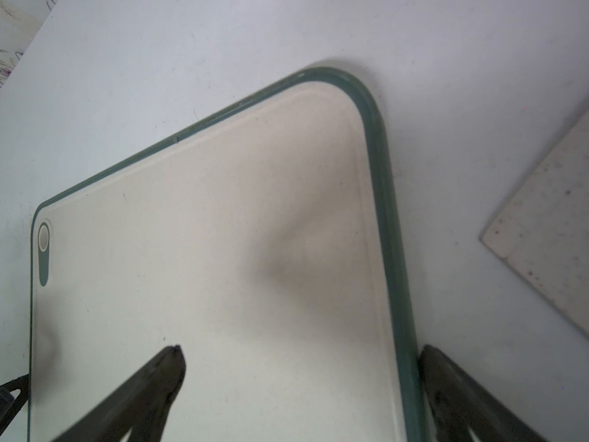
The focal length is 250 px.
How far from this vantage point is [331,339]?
11.5 cm

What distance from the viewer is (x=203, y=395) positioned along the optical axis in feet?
0.492

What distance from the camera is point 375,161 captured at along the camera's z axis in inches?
4.18

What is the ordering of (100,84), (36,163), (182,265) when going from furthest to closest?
1. (36,163)
2. (100,84)
3. (182,265)

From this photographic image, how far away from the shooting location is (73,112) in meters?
0.269

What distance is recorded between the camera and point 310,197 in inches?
4.76

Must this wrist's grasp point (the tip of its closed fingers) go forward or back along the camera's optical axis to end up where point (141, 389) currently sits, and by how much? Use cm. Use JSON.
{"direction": "back", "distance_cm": 2.2}

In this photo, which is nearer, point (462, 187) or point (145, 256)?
point (462, 187)

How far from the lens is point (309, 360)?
0.119 metres

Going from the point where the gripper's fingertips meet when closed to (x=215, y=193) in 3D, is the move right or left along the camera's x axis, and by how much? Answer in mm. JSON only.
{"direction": "left", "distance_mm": 48}

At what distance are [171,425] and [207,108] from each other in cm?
19.5

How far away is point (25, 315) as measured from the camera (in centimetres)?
30.0

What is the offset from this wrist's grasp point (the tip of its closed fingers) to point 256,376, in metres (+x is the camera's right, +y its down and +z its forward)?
(-0.020, 0.027, 0.037)

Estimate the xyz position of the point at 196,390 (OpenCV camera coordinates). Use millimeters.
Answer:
(-61, 97, 152)

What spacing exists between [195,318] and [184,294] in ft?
0.054

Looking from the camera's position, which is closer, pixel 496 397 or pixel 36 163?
pixel 496 397

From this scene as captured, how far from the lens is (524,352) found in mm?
84

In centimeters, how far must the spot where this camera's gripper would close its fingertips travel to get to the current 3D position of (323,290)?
3.3

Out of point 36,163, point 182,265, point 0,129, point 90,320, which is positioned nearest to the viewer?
point 182,265

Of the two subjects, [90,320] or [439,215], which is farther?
[90,320]

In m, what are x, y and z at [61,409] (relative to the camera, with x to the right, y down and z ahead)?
(-0.224, 0.168, 0.236)

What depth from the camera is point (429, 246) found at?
9.9cm

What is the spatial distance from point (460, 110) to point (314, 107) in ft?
0.200

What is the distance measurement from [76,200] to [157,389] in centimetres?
23.9

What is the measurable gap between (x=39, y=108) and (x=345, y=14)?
0.425 meters

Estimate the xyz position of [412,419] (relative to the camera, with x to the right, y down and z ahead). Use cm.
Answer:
(4.6, 7.2, 9.7)

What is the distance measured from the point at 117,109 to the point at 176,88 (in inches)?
3.30
